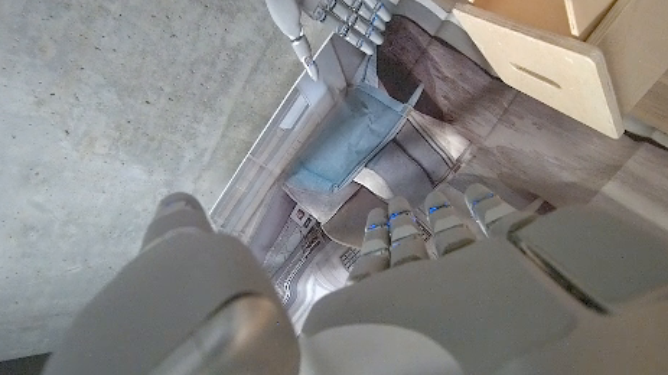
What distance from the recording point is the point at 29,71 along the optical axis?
73.2 centimetres

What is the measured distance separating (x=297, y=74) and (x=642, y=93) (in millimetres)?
942

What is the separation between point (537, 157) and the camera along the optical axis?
23.59 inches

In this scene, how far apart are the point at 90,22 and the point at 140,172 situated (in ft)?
1.298

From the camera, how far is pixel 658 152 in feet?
1.609

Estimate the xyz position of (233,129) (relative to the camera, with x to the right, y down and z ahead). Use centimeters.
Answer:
(-33.1, -17.7, 108.2)

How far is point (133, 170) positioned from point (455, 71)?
932 mm

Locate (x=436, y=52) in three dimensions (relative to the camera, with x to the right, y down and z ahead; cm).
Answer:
(23.4, -28.0, 71.4)

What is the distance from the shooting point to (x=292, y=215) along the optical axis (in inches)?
37.43

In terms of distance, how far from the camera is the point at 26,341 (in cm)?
112.4

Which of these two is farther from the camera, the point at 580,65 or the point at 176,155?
the point at 176,155

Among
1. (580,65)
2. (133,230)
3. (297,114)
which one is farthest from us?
(133,230)

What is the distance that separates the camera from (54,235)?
970 mm

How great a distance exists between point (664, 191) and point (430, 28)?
0.511 metres

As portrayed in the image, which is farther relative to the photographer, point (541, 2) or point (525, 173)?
point (525, 173)

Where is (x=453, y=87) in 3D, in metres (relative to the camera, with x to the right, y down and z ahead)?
(0.278, -0.212, 0.724)

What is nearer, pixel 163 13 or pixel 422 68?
pixel 422 68

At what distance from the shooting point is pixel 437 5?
27.85 inches

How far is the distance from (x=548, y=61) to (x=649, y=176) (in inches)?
15.62

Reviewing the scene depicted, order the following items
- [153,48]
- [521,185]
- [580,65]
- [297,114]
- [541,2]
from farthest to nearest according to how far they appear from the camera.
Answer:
[297,114] → [153,48] → [521,185] → [541,2] → [580,65]

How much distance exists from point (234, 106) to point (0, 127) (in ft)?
1.723

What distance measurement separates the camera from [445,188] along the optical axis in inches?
27.76

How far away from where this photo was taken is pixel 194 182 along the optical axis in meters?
1.121
